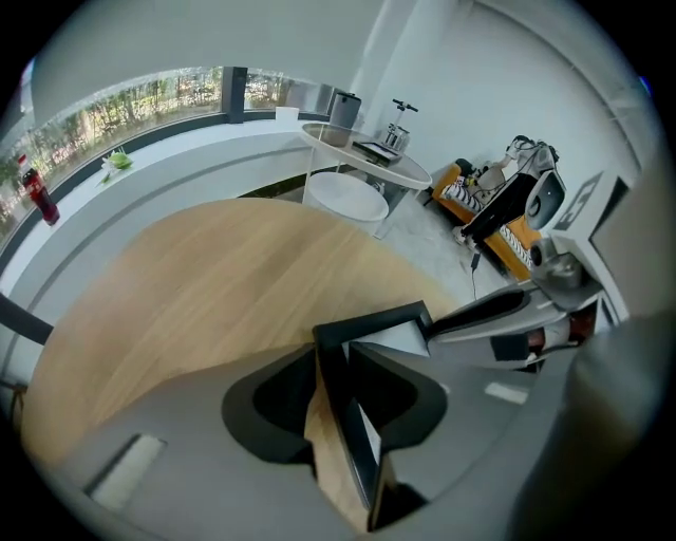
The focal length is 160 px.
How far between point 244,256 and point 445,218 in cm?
211.1

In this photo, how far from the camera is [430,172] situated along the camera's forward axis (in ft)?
5.877

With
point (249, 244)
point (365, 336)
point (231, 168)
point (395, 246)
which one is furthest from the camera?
point (395, 246)

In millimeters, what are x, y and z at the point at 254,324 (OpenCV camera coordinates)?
(-61, 43, 110)

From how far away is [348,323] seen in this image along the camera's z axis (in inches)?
4.59

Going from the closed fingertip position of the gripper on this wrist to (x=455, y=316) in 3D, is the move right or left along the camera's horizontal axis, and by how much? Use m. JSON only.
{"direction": "right", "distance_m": 0.114}

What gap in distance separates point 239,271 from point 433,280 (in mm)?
228

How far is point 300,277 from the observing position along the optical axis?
5.61 inches

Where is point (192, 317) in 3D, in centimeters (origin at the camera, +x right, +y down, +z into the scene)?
(-10.9, 3.8, 9.6)

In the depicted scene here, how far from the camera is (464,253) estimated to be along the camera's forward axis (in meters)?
1.315

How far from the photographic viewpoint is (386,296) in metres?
0.160

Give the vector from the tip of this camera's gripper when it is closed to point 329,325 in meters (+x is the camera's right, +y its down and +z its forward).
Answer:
(-0.012, -0.011, 0.003)

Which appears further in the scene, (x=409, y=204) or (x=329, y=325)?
(x=409, y=204)

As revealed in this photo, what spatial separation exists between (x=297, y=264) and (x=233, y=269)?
2.26 inches

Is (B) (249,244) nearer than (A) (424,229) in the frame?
Yes

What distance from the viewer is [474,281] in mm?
1116

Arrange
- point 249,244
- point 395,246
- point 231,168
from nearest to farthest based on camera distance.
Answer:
point 249,244 → point 231,168 → point 395,246

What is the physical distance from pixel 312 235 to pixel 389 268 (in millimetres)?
97

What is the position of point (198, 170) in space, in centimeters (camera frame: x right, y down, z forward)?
(-50.7, -36.1, 42.8)

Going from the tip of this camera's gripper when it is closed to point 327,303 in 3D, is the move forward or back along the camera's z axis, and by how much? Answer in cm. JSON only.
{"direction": "forward", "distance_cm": 2.7}

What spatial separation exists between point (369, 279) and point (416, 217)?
4.792 feet

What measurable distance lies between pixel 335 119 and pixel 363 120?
0.874 feet

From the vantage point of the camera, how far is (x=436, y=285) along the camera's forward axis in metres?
0.192

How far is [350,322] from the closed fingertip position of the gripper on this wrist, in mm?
14

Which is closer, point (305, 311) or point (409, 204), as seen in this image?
point (305, 311)

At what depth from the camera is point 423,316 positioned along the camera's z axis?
0.450ft

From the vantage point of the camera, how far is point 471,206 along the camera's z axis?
1.234 meters
